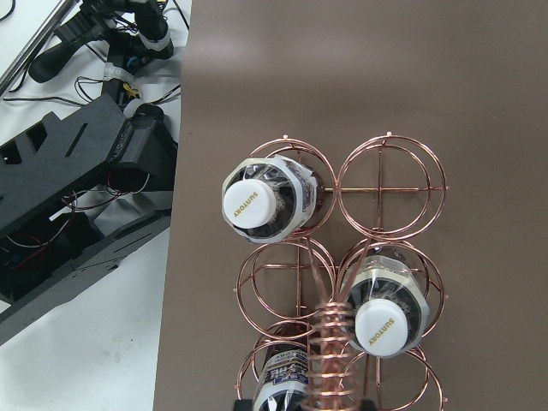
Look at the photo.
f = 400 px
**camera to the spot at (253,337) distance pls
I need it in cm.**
Around 46.3 centimeters

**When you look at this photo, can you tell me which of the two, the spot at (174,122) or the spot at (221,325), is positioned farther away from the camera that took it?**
The spot at (174,122)

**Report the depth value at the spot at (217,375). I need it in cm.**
Around 47.1 centimeters

